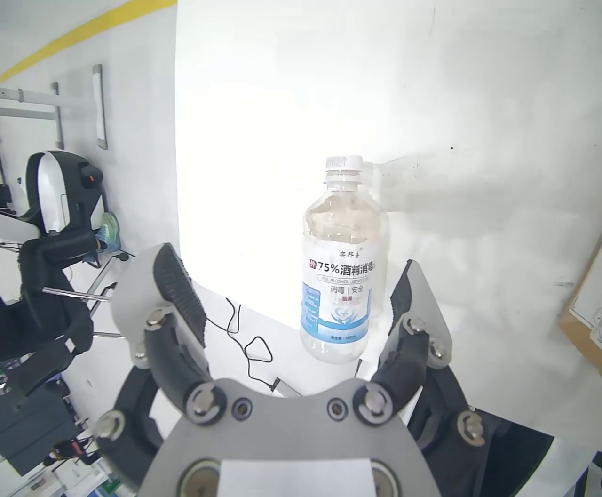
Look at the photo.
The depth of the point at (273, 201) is 0.8 ft.
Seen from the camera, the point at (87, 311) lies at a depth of 4.0 ft.
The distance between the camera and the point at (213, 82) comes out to 0.8 ft.
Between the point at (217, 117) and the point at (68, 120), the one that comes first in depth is the point at (217, 117).
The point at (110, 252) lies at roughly 5.2 ft from the camera.
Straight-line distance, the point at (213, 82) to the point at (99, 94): 5.4 ft.
